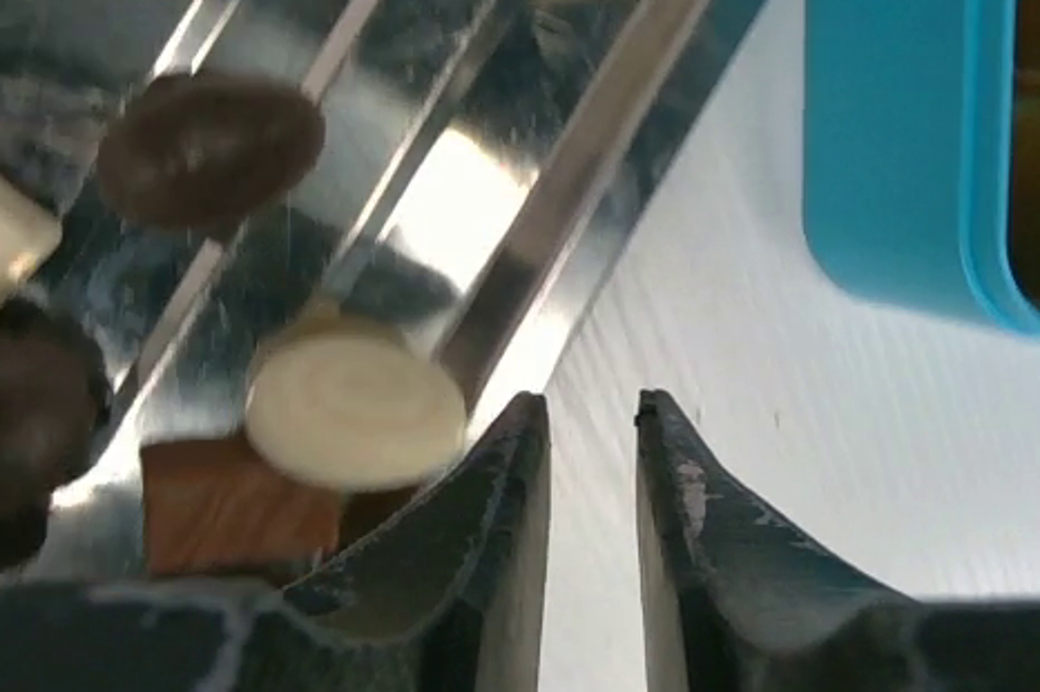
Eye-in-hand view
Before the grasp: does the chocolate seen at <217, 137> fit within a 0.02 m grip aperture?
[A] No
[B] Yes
[A]
